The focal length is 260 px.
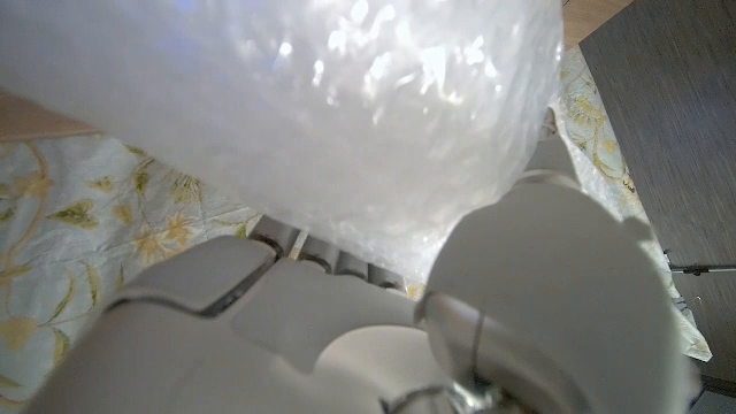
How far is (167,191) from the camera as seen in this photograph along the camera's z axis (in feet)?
1.456

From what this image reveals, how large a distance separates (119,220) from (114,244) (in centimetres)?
3.7

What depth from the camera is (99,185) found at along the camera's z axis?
42.0cm

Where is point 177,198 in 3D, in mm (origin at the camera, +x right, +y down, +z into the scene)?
(-339, -29, 445)

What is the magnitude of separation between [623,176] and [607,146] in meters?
0.090

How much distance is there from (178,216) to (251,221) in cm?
11.7

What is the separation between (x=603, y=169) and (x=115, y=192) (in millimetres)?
1127

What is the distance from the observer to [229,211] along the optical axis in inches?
18.06

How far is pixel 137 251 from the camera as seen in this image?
420 mm

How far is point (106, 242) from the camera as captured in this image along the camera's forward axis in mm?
412

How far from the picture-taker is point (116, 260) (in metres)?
0.412

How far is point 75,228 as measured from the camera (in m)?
0.404

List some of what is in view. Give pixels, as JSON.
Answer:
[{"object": "roll", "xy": [346, 105]}]

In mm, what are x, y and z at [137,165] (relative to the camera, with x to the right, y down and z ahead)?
(-409, -82, 445)

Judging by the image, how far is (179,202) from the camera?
17.51 inches
